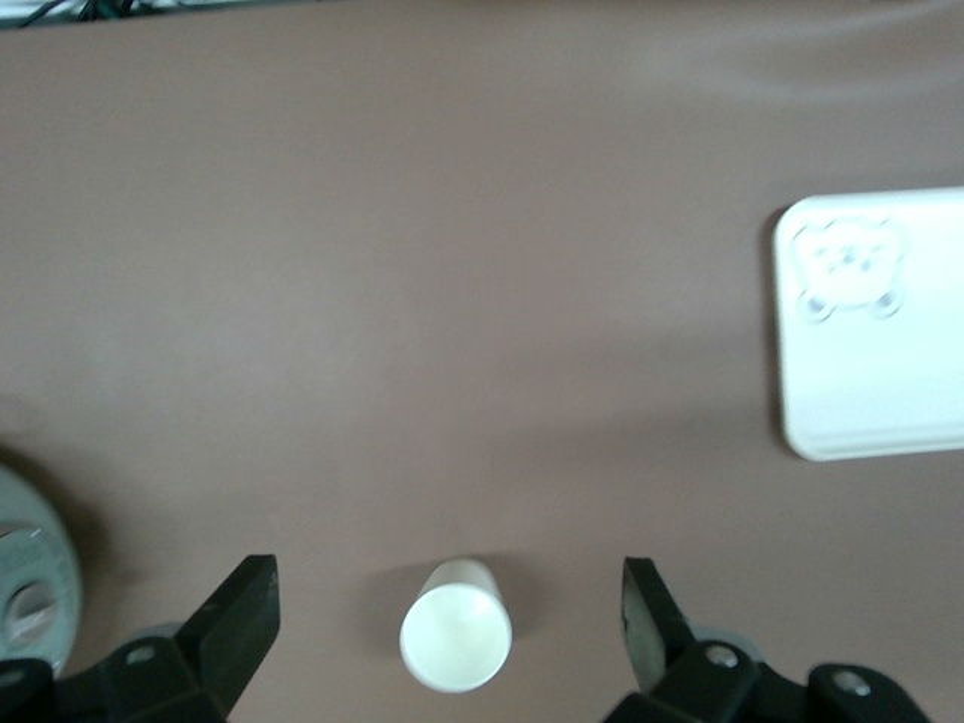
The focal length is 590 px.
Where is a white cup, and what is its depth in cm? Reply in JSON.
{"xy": [457, 628], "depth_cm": 41.8}
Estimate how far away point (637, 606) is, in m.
0.13
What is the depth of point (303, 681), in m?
0.49
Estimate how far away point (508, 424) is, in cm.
49.4
